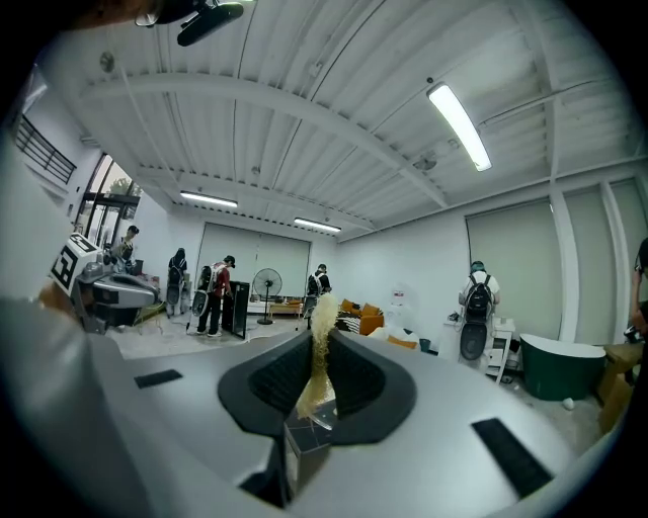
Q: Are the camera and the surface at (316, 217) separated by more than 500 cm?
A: no
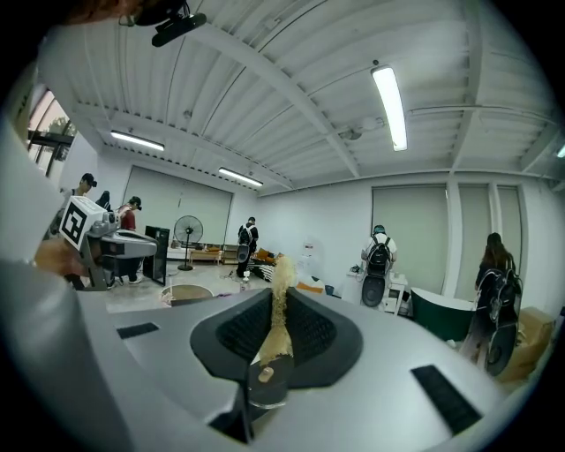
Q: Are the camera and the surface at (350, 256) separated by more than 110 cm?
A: yes
